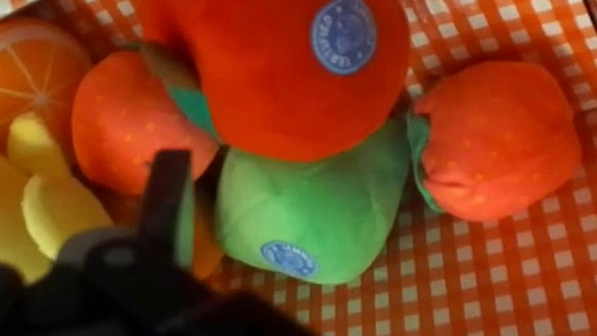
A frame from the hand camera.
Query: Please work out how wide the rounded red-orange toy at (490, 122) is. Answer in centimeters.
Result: 5.3
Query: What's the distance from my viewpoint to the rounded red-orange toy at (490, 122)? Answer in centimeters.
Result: 24.9
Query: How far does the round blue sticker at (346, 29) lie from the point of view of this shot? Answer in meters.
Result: 0.211
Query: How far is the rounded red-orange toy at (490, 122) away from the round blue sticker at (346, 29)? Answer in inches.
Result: 2.7
